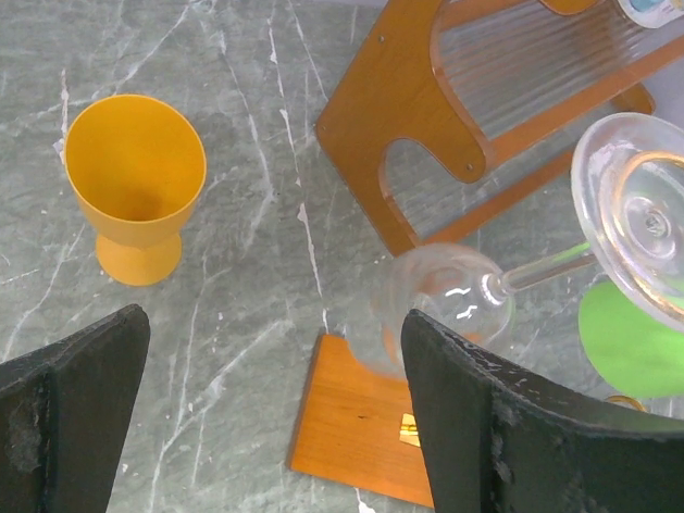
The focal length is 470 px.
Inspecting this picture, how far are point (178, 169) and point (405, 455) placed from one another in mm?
314

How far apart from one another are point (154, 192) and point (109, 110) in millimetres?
84

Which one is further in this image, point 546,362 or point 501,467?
point 546,362

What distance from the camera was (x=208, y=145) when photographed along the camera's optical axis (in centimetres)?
46.6

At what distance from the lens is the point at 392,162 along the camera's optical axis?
1.791ft

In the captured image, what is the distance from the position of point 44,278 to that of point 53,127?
146 mm

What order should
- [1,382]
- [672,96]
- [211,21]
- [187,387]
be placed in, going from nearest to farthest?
[1,382] → [187,387] → [211,21] → [672,96]

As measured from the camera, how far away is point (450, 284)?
0.703 feet

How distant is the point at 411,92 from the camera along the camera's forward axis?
384 mm

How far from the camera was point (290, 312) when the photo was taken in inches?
17.57

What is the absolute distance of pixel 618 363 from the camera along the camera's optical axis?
0.316 meters

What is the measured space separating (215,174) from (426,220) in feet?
0.778

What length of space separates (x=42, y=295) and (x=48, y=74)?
0.219m

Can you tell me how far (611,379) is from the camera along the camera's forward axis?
32.5cm

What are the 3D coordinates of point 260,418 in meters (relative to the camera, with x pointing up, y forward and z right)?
(-0.143, 0.406, -0.072)

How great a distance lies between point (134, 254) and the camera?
40.0cm

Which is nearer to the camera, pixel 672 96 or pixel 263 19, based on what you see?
pixel 263 19

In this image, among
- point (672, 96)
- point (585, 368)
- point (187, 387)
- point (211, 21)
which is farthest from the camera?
point (672, 96)

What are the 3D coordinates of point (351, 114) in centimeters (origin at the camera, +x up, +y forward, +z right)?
(13.5, 45.0, 0.8)

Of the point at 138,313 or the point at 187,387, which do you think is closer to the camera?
the point at 138,313

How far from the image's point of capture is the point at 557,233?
61.2 cm

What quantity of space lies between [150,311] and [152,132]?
0.554ft

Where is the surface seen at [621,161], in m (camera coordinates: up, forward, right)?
(0.028, 0.147, 0.082)
